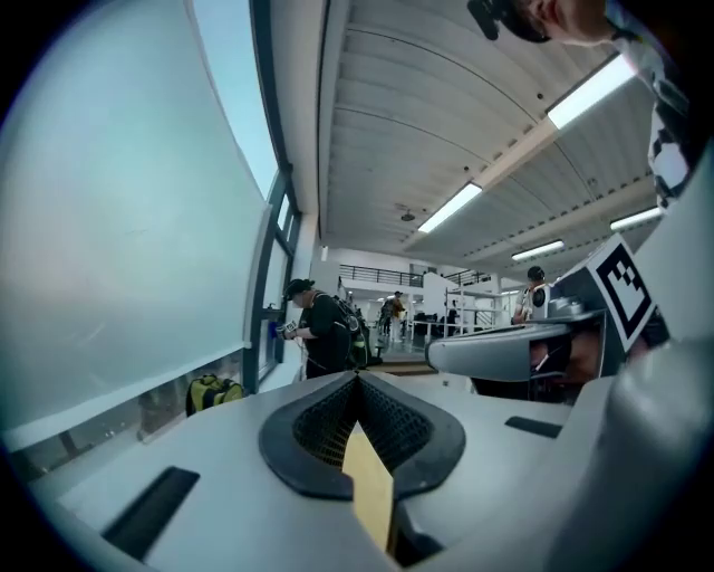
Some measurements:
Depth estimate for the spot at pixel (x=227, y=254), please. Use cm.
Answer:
86.7 centimetres
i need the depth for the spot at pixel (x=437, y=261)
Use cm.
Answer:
405.5 centimetres
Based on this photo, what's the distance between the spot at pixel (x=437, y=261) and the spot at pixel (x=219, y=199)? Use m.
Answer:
4.403 metres
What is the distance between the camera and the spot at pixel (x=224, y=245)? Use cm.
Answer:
83.2 centimetres
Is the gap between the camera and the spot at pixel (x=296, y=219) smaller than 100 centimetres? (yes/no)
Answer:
no
